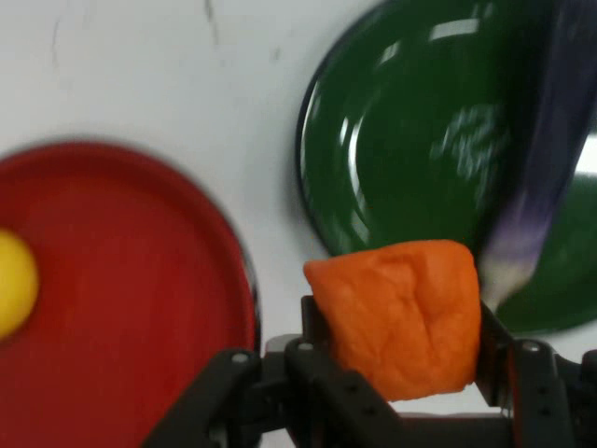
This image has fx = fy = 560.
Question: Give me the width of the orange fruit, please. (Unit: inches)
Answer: About 1.7 inches.

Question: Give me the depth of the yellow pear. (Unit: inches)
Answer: Looks like 13.4 inches.

